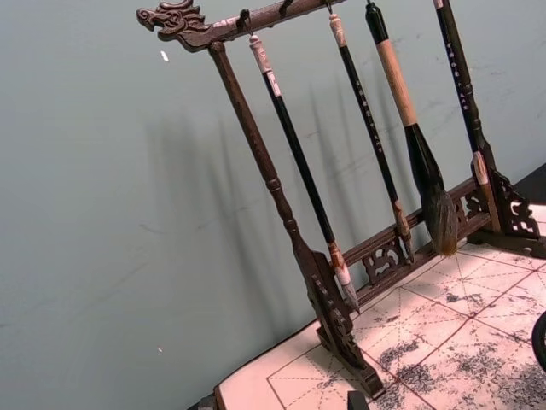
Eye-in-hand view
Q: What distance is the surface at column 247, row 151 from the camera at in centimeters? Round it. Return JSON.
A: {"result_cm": 37}
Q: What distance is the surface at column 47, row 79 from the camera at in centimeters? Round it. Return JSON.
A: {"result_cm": 31}
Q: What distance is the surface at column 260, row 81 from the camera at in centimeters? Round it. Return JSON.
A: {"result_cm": 37}
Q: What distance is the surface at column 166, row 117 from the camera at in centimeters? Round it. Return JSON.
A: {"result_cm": 34}
